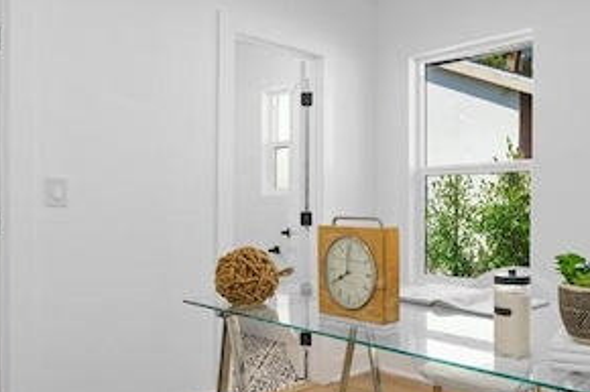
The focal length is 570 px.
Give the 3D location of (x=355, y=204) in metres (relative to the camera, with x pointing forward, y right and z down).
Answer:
(4.01, 0.44, 0.06)

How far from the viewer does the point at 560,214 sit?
2.93m

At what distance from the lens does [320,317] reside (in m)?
1.63

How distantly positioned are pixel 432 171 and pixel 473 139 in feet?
1.21

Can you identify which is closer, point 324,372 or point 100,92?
point 100,92

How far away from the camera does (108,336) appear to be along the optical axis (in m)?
2.97

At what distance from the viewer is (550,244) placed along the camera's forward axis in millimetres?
2984

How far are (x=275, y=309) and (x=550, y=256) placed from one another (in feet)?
6.22

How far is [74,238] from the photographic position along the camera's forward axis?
2879 millimetres

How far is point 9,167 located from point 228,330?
1.33 meters

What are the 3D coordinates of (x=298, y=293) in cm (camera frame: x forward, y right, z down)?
(206, 3, 35)

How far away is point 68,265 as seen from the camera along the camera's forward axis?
113 inches

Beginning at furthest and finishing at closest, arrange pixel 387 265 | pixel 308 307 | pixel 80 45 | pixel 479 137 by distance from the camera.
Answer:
1. pixel 479 137
2. pixel 80 45
3. pixel 308 307
4. pixel 387 265

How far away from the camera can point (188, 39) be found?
10.7ft

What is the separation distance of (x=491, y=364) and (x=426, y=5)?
124 inches

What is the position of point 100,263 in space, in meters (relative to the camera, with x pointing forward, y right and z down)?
(2.96, -0.88, 0.32)

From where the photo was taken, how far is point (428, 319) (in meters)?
1.57

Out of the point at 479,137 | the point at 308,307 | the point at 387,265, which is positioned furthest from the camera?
the point at 479,137

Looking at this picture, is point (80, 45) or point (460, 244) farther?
point (460, 244)

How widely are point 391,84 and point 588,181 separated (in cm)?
165

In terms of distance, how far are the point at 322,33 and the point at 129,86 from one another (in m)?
1.36

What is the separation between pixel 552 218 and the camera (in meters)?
2.97

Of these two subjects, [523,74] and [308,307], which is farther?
[523,74]
